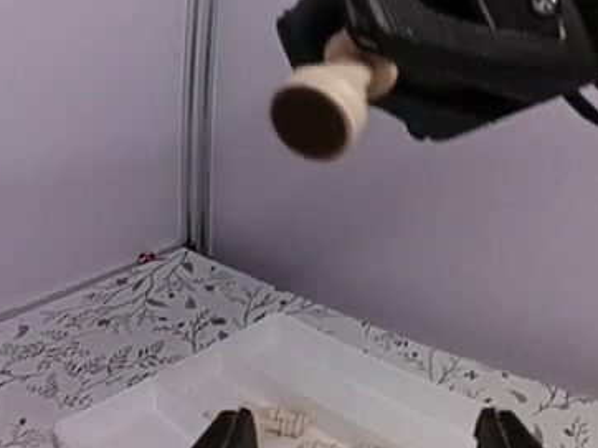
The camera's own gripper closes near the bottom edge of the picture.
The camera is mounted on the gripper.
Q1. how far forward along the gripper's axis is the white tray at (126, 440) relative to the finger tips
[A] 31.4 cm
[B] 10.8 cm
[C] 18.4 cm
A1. [C] 18.4 cm

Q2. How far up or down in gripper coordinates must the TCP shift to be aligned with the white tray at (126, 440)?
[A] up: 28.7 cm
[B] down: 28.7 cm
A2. [B] down: 28.7 cm

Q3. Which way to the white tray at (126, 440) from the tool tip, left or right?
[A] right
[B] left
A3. [B] left

